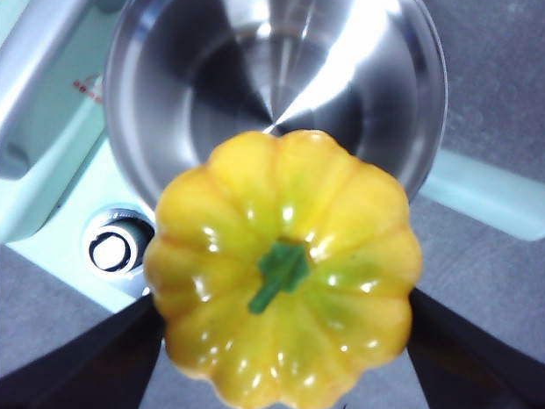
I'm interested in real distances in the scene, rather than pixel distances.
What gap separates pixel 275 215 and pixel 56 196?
0.211 meters

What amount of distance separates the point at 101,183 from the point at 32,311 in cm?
14.3

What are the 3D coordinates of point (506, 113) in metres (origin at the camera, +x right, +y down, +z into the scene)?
(0.192, -0.075, 0.322)

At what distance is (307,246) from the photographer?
100 millimetres

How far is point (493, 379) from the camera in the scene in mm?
73

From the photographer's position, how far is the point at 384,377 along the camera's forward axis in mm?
337

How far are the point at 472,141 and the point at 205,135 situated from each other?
22.2cm

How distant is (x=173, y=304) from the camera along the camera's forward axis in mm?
102

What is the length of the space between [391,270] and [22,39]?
201 millimetres

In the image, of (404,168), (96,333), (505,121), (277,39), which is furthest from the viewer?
(505,121)

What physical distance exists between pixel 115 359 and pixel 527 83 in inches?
14.20

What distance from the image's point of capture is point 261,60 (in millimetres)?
232

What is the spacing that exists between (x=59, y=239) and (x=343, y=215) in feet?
0.773

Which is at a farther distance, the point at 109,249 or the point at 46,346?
the point at 46,346

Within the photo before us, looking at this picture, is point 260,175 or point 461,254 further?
point 461,254

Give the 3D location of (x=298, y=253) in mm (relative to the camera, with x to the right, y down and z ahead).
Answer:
(6, 12, 97)

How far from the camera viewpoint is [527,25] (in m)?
0.317

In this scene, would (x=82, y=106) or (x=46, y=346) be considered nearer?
(x=82, y=106)

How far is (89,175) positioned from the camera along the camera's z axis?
0.268 metres

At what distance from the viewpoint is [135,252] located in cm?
25.1

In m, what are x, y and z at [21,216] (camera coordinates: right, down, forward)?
(-0.150, 0.007, 0.242)

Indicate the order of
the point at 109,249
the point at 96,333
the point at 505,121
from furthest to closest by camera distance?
the point at 505,121, the point at 109,249, the point at 96,333

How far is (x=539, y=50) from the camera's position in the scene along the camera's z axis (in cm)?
31.8
